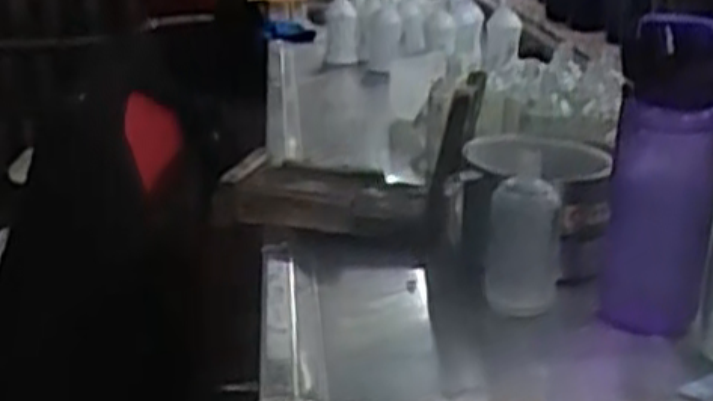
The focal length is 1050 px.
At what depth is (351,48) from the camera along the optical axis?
179.5 centimetres

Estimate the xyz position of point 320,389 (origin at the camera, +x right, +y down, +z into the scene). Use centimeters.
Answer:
(-2.5, 12.8, 71.5)

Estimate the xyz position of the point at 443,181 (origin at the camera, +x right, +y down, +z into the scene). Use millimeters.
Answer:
(73, -16, 883)

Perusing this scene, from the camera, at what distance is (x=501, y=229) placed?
82.5 centimetres

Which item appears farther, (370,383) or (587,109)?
(587,109)

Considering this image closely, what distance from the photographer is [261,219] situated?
97.3cm

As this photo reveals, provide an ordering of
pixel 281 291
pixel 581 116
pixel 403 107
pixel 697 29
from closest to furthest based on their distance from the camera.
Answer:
pixel 697 29 < pixel 281 291 < pixel 581 116 < pixel 403 107

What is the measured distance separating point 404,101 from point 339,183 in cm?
46.6

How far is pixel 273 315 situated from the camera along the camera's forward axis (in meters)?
0.789

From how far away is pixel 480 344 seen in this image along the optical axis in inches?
30.73

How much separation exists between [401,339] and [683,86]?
27.5 centimetres

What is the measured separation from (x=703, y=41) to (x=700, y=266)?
166 mm

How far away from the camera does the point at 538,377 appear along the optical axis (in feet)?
2.510

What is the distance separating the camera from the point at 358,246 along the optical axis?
96.9 cm

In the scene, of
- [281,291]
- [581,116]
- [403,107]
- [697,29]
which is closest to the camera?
[697,29]

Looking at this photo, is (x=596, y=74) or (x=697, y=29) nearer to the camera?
(x=697, y=29)

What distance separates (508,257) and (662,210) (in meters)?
0.122

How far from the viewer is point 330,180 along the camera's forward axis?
1091mm

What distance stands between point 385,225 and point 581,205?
7.61 inches

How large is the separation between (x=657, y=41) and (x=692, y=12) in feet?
0.098

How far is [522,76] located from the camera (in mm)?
1242

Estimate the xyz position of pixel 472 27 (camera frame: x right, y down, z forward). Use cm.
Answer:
(19.1, -28.4, 173.1)

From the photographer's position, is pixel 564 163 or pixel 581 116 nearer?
pixel 564 163
